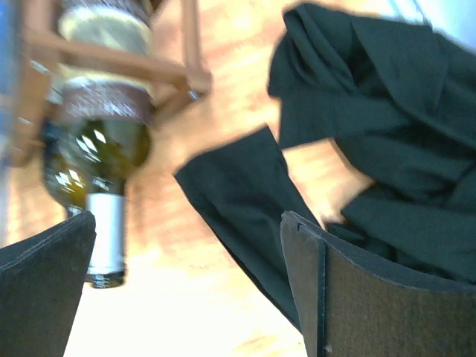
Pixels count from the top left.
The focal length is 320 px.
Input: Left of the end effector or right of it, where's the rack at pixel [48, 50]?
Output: Relative to my fingers, the rack at pixel [48, 50] is on my left.
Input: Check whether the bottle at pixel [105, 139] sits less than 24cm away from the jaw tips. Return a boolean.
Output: true
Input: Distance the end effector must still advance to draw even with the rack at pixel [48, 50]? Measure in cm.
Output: Along where the gripper points, the separation between its tips and the rack at pixel [48, 50] is 9.1cm.
